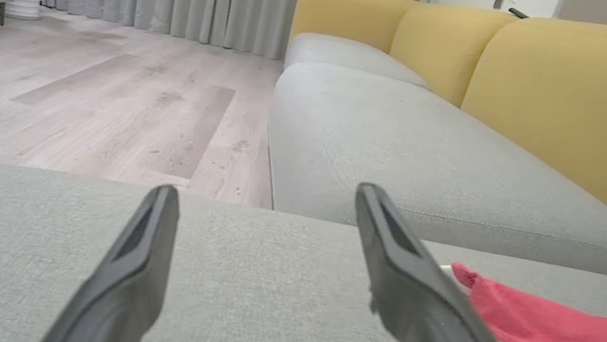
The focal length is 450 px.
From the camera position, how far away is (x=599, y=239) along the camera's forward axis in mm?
699

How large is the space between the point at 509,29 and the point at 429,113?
64.5cm

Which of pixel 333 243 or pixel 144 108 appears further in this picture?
pixel 144 108

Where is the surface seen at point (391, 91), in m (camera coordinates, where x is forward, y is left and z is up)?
(1.280, -0.244, 0.225)

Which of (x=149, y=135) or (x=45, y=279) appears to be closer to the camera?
(x=45, y=279)

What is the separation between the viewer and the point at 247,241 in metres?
0.370

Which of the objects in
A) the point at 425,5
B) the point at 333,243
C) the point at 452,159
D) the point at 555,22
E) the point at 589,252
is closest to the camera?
the point at 333,243

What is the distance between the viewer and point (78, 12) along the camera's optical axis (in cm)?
342.2

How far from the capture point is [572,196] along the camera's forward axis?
79.3cm

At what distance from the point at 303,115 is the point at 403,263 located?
0.950 metres

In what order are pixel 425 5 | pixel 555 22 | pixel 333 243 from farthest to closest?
pixel 425 5 > pixel 555 22 > pixel 333 243

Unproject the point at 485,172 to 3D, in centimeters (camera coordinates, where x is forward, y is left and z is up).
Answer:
(76.8, -30.0, -0.3)

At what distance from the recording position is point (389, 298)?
0.085 metres

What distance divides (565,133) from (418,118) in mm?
361

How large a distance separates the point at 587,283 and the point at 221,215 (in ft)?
1.217

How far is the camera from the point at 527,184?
2.550ft

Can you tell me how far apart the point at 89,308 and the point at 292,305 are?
0.242 m

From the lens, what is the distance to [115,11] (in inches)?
135.32

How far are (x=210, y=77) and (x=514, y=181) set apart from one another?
6.723 feet

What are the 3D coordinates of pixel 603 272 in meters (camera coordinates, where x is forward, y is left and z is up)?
(0.689, -0.441, -0.149)

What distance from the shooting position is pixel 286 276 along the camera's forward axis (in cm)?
33.0

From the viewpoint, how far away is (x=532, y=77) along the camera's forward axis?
128.5 cm

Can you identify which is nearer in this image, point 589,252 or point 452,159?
point 589,252
